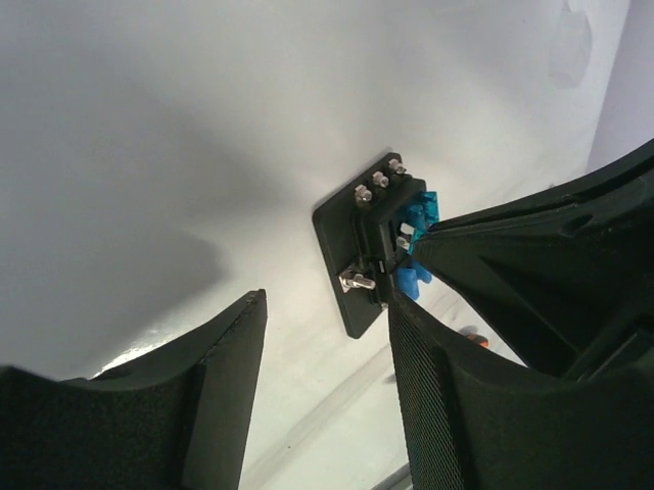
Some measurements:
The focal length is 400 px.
The blue fuse at [407, 278] sits 69 mm from the gripper's fingertips.
